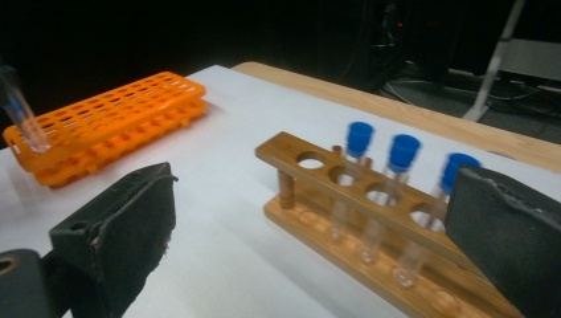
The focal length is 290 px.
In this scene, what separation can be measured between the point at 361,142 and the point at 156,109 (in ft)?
1.02

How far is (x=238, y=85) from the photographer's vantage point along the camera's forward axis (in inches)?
21.63

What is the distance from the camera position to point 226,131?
1.388 feet

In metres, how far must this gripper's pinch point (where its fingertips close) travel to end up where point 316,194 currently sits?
0.18

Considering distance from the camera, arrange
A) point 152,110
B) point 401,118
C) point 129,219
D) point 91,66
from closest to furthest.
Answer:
1. point 129,219
2. point 152,110
3. point 401,118
4. point 91,66

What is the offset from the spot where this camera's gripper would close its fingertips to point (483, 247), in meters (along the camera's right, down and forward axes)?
(0.043, 0.016, -0.039)

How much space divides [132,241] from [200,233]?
225 millimetres

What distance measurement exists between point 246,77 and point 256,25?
46.61 inches

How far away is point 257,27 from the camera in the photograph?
5.294ft

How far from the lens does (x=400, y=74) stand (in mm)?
2036

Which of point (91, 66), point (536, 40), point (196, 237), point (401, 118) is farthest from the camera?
point (536, 40)

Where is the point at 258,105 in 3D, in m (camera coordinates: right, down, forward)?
(-0.035, -0.088, 0.480)

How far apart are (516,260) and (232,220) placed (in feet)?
0.82

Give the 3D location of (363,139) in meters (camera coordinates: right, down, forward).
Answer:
(0.051, -0.011, 0.177)

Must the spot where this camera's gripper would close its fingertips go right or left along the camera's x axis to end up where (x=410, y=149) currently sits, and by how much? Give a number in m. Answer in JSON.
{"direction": "right", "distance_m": 0.065}

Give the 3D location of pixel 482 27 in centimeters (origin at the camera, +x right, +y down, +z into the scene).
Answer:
(123.5, -80.1, 174.1)

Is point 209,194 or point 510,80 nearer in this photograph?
point 209,194

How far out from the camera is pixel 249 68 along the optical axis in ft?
2.20

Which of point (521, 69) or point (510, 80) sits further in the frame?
point (510, 80)

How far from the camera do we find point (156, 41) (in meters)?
1.11

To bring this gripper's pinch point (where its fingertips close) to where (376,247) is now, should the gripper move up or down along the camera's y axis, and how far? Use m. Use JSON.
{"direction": "down", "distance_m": 0.060}

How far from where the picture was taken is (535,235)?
0.06 meters

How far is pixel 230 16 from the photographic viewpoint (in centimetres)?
146.5

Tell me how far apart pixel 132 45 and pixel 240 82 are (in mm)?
696

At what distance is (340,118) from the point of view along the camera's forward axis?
428mm

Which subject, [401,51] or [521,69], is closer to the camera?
[521,69]

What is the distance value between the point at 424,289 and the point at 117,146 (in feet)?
1.23
